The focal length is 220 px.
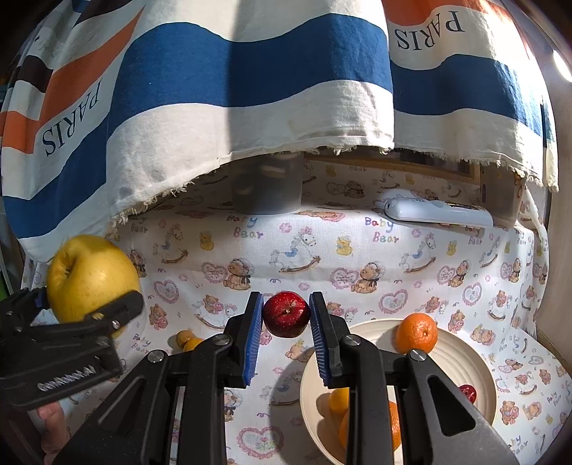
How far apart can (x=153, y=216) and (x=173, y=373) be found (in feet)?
0.653

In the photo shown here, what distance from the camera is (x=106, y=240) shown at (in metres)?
0.123

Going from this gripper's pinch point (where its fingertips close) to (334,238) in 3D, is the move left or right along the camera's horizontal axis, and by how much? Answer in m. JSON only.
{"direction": "right", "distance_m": 0.044}

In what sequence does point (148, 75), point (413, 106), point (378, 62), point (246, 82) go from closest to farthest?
1. point (148, 75)
2. point (378, 62)
3. point (246, 82)
4. point (413, 106)

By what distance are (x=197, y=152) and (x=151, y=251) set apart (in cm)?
15.1

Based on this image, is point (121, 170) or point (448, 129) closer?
point (121, 170)

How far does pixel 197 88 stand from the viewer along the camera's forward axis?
0.336ft

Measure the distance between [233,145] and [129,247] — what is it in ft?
0.585

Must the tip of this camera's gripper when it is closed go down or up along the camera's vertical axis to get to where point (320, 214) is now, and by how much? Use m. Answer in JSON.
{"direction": "up", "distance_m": 0.062}

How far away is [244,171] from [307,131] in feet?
0.287

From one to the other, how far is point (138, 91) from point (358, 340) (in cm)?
16.2

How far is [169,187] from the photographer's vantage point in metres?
0.100

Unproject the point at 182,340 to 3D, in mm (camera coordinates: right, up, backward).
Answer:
(-114, -109, -204)

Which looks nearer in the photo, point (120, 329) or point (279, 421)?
point (120, 329)

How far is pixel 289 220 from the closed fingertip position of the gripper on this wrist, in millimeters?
90

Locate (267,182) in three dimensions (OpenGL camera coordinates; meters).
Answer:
(-0.017, 0.056, -0.205)

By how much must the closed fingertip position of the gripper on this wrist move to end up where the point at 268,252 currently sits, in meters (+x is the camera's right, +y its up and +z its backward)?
(-0.017, 0.026, -0.074)

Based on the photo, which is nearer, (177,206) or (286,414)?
(286,414)

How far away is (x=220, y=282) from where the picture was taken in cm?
21.9

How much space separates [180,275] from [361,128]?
0.222 m

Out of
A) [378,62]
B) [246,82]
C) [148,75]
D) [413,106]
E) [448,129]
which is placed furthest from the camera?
[413,106]

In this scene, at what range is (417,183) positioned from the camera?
0.297m

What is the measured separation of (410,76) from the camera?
7.04 inches

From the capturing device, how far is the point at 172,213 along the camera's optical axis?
21.8 cm

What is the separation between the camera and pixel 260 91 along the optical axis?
0.141 m

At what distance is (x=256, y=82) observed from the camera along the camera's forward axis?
0.137 metres

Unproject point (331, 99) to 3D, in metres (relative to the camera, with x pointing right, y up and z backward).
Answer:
(0.030, 0.091, -0.118)
